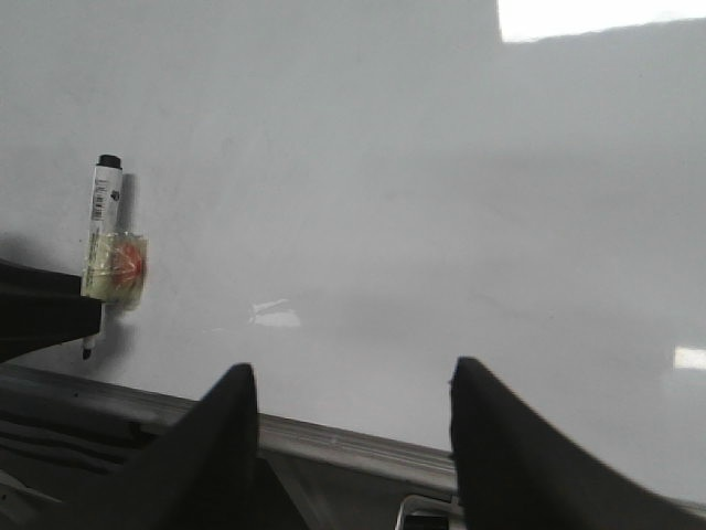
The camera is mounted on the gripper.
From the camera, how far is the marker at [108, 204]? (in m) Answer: 0.367 meters.
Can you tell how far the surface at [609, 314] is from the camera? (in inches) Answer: 9.8 inches.
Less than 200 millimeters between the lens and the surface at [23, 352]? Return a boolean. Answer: False
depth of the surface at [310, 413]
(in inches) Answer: 12.5 inches.
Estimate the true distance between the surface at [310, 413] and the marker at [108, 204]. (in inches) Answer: 7.7 inches.
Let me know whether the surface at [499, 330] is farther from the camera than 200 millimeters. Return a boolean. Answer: True
